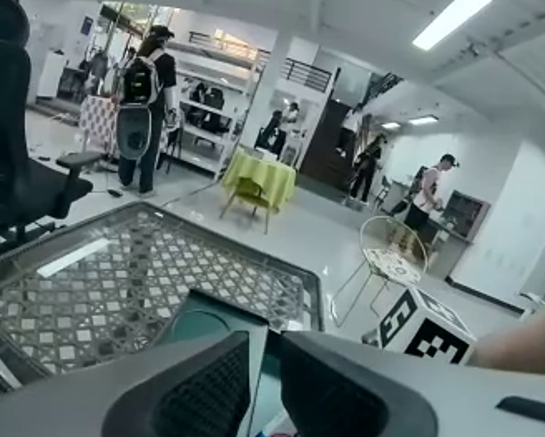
How far away does the surface at x=346, y=2 sit from the point where this was shot? 7.9 feet
Which sits further from the lens, the surface at x=452, y=27 or the surface at x=110, y=166? The surface at x=110, y=166
Check whether the distance from the camera to the surface at x=299, y=30 exceeds 6 feet. Yes
Between the surface at x=268, y=183 and the surface at x=451, y=223, which is further from where the shot was taken? The surface at x=451, y=223
How far does the camera sit from the surface at x=299, y=283? 2.3 feet
Please estimate how far the surface at x=299, y=283 lies from the surface at x=268, y=183. 5.3 feet
